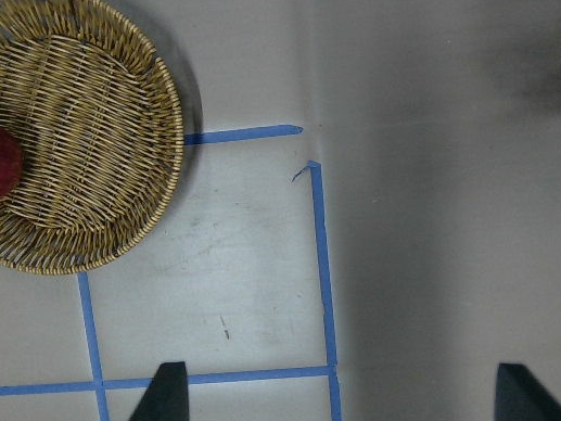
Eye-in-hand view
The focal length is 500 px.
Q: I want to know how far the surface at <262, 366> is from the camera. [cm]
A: That's 49.9 centimeters.
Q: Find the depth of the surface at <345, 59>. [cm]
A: Close to 45.1 centimeters.
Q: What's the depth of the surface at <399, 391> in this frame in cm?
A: 49.3 centimeters, roughly.
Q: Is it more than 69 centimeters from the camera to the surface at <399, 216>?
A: no
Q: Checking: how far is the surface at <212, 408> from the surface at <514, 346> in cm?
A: I get 30.4 centimeters.
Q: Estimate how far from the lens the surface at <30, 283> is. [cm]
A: Around 50.4 centimeters.
